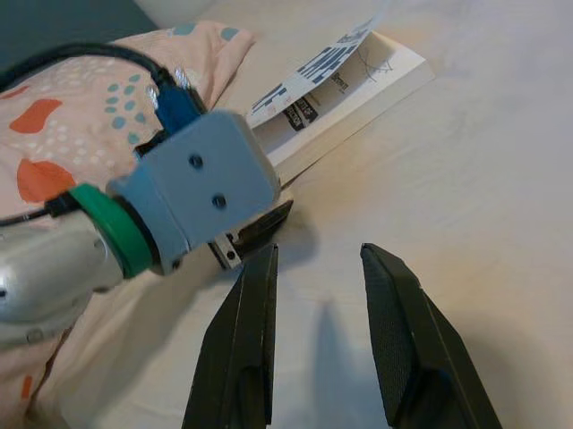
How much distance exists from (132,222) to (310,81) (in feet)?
0.60

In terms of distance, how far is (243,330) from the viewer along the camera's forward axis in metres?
0.07

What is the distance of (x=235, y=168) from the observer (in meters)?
0.15

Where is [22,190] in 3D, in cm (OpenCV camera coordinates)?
(-25.1, -1.8, 34.4)

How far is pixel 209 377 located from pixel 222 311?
1.7 centimetres

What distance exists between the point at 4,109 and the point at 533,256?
541 mm

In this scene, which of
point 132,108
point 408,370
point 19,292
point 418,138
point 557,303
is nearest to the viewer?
point 408,370

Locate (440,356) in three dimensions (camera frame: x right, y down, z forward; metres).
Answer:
(0.029, 0.027, 0.067)

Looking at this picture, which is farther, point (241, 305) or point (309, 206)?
point (309, 206)

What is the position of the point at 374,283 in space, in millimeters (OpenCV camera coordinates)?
(24, 20, 97)

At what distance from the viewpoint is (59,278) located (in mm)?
161

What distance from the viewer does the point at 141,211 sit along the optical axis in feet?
0.58

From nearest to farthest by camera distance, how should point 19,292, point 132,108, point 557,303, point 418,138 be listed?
point 557,303 < point 19,292 < point 418,138 < point 132,108

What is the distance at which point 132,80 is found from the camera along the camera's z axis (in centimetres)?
44.2

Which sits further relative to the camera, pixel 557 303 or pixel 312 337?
pixel 312 337

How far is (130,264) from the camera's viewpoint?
17.9 centimetres

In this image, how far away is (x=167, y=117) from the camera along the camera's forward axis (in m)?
0.17

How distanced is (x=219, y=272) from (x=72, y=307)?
9.6 centimetres

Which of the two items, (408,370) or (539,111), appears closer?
(408,370)

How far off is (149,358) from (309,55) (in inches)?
12.58

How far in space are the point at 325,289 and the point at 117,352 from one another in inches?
6.87

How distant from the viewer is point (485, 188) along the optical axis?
167mm

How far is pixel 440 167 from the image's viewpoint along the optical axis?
0.19 m
